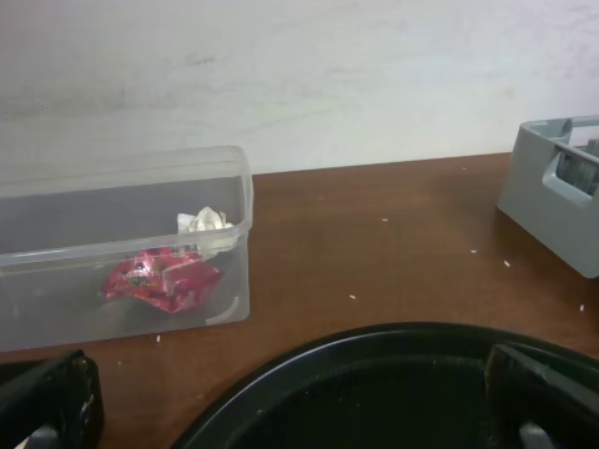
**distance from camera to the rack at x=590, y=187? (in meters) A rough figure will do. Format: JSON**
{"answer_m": 0.38}

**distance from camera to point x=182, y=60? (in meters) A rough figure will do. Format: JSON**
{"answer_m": 0.49}

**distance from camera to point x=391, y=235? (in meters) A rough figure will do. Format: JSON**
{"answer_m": 0.45}

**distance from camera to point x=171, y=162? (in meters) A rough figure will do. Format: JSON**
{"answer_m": 0.46}

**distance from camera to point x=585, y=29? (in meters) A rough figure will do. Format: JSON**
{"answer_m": 0.54}

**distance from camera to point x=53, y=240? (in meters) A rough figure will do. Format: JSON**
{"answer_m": 0.45}

